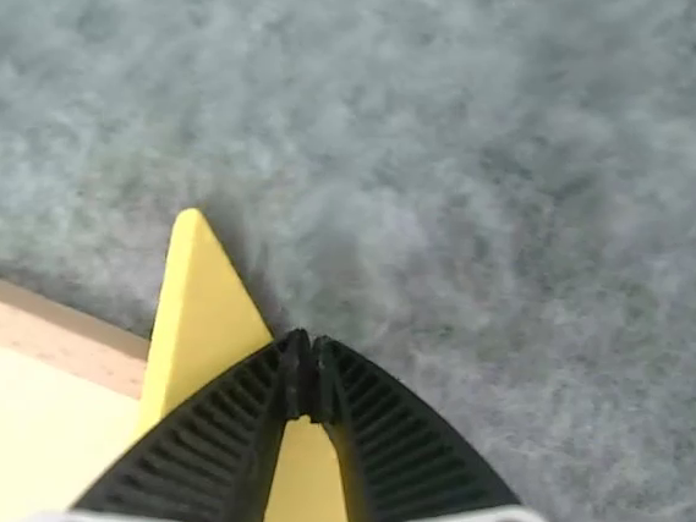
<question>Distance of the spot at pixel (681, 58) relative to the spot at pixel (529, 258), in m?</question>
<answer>Approximately 0.051 m.</answer>
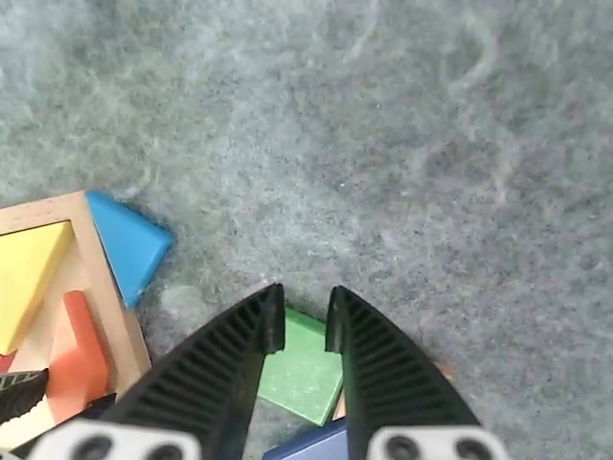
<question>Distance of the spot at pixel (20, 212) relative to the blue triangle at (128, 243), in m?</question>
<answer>Approximately 0.047 m.</answer>
